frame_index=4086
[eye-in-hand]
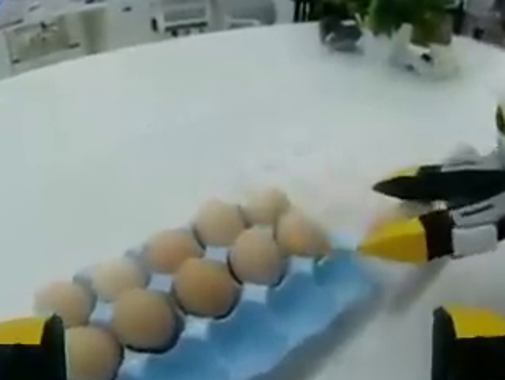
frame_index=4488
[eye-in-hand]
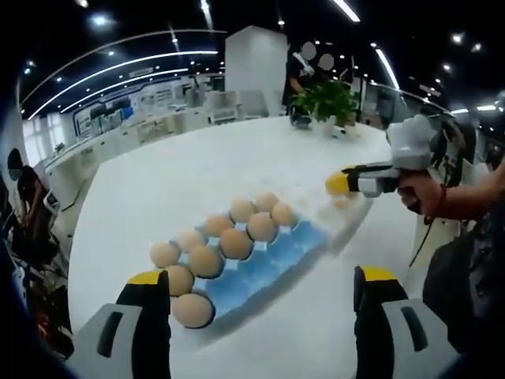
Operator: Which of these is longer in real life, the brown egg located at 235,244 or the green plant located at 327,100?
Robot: The green plant
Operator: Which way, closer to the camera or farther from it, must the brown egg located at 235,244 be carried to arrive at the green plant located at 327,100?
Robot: Farther
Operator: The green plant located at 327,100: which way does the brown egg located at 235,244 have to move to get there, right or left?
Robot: Right
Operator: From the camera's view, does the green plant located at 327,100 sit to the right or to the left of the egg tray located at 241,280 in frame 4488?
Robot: Right
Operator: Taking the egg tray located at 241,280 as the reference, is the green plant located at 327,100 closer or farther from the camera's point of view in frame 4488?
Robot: Farther
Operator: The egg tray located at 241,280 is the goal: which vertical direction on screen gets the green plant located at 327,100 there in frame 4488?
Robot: Down
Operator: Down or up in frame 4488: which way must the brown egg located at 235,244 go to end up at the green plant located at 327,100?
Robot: Up
